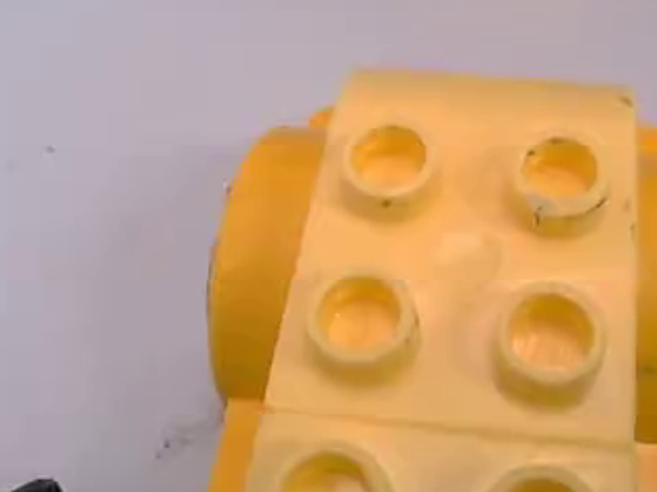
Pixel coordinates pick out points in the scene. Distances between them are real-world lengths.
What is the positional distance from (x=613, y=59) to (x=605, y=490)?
0.299 ft

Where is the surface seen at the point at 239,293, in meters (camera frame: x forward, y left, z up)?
(0.086, 0.009, -0.005)

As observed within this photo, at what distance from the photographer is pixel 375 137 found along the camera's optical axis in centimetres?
8.0

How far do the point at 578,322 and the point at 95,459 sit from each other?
0.072 m

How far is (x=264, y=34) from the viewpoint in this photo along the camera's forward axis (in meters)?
0.147

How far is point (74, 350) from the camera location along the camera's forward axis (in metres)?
0.123

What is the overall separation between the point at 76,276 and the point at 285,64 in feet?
0.158

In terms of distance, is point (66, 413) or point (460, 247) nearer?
point (460, 247)

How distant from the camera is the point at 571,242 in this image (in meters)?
0.072

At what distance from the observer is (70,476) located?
114 millimetres

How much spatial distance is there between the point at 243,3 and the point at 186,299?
59mm

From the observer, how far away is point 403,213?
76mm

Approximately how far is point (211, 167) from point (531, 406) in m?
0.081

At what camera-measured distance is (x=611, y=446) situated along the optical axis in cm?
6.4

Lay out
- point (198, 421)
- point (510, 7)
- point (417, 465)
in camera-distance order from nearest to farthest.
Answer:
1. point (417, 465)
2. point (198, 421)
3. point (510, 7)

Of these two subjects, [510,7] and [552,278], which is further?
[510,7]

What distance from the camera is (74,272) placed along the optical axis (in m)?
0.129

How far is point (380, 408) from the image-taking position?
0.069 meters

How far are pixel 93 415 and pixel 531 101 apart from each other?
7.4 cm

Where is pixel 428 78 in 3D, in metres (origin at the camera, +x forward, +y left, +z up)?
(0.084, -0.010, 0.017)

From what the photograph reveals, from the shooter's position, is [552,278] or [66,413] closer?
[552,278]

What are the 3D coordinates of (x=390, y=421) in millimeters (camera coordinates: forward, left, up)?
(68, -5, -14)

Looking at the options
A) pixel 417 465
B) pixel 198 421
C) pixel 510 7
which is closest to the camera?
pixel 417 465
